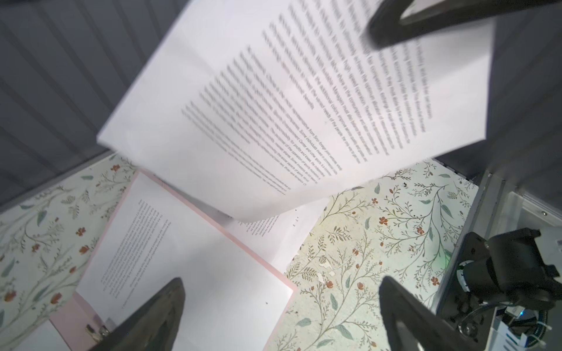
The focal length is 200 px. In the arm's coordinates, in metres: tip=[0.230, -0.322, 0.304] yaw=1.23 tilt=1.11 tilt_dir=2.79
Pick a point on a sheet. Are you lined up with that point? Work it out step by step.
Sheet: at (266, 112)
Where the gripper would land, going straight down: (274, 317)
Error right in the picture ≈ -0.009 m
Error up in the picture ≈ 0.107 m
Picture right, in the arm's axes = (cos(yaw), sin(yaw)) = (cos(1.23), sin(1.23)) = (0.334, 0.942)
Picture up, in the arm's axes = (-sin(yaw), cos(yaw)) = (-0.942, 0.334)
Move = error right · picture right + error up · picture up = -0.009 · (0.334, 0.942) + 0.107 · (-0.942, 0.334) = (-0.104, 0.027) m
Target = tip + move = (0.230, -0.322) + (-0.104, 0.027) = (0.126, -0.295) m
Length of the move = √((-0.104)² + 0.027²) = 0.107 m
Lined up (within 0.02 m)? 0.107 ≥ 0.02, so no
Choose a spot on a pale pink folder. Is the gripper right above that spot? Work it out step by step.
Pale pink folder: at (77, 315)
Where the gripper would land, going straight down: (274, 317)
Error right in the picture ≈ -0.319 m
Error up in the picture ≈ 0.010 m
Picture right, in the arm's axes = (cos(yaw), sin(yaw)) = (cos(1.23), sin(1.23)) = (0.334, 0.942)
Picture up, in the arm's axes = (-sin(yaw), cos(yaw)) = (-0.942, 0.334)
Move = error right · picture right + error up · picture up = -0.319 · (0.334, 0.942) + 0.010 · (-0.942, 0.334) = (-0.116, -0.297) m
Target = tip + move = (0.230, -0.322) + (-0.116, -0.297) = (0.114, -0.619) m
Length of the move = √((-0.116)² + (-0.297)²) = 0.319 m
Lined up (within 0.02 m)? 0.319 ≥ 0.02, so no
